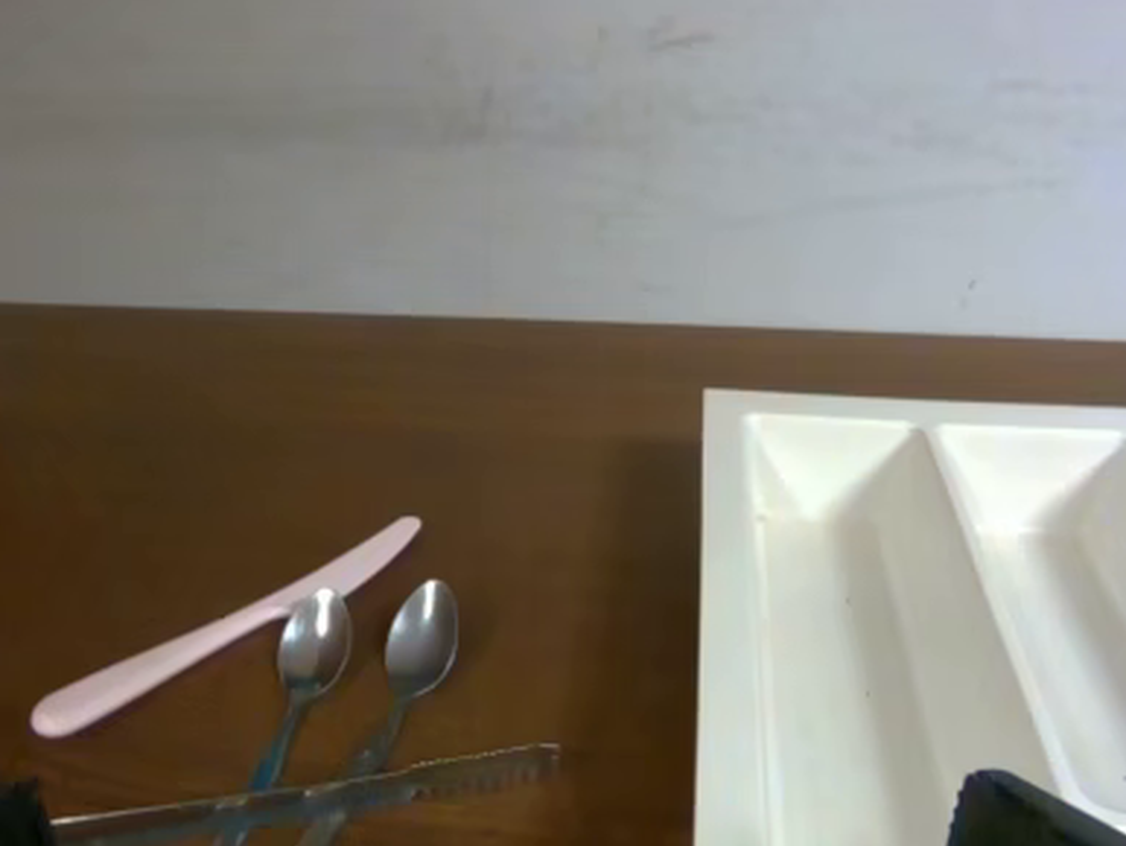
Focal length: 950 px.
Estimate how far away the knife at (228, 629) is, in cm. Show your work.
True size ≈ 16.6 cm
Endpoints: (33, 727), (411, 538)
Size in pixels = √((411 − 33)² + (727 − 538)²) = 423 px
Distance = focal length × true size ÷ size in pixels = 950 × 16.6 ÷ 423 = 37.3 cm
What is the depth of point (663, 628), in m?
0.369
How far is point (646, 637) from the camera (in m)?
0.366
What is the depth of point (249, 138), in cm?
59.5
